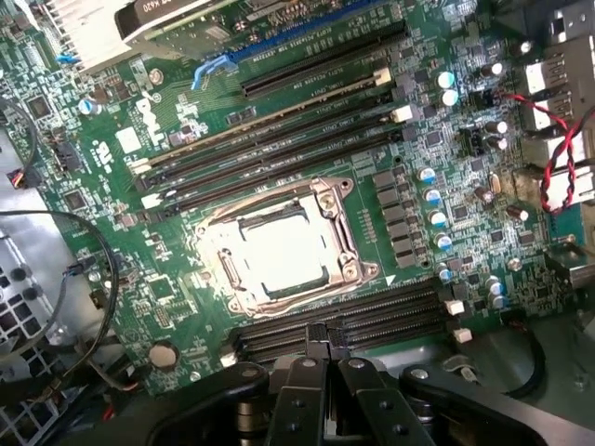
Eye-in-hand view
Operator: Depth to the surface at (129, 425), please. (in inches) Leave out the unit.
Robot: 3.0
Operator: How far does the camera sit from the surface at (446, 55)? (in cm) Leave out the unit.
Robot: 18.8
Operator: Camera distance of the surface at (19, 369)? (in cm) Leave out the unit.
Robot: 25.7
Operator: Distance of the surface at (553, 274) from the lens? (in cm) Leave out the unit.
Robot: 21.7
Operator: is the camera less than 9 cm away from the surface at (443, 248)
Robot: no
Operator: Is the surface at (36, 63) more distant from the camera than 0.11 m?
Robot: yes
